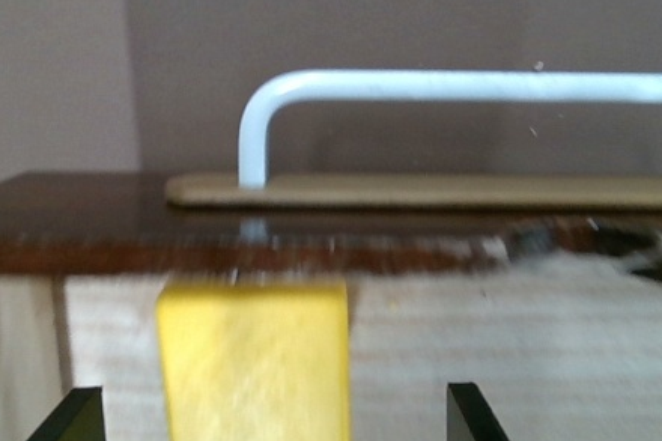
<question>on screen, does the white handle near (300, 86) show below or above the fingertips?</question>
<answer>above</answer>
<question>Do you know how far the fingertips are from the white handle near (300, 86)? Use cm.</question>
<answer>8.6</answer>
